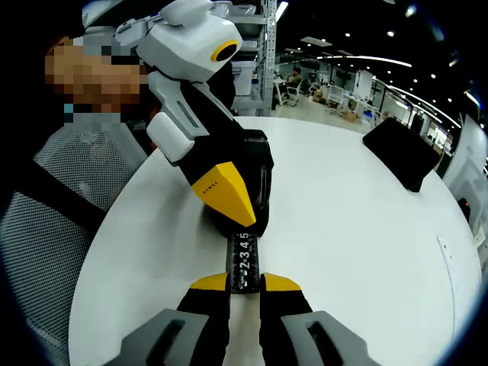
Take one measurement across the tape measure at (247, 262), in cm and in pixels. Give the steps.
Physical size ≈ 2.1 cm
Opposite edges: (230, 263), (258, 262)
Size in pixels = √((258 - 230)² + (263 - 262)²) = 28 px
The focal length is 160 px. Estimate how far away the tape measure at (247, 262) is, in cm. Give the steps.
Distance = focal length × physical size / size in pixels = 160 × 2.1 / 28 = 12.0 cm
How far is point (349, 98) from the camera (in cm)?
279.6
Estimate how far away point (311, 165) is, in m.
0.256
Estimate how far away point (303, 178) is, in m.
0.229
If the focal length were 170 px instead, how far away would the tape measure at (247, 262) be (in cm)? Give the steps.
Distance = focal length × physical size / size in pixels = 170 × 2.1 / 28 = 12.8 cm
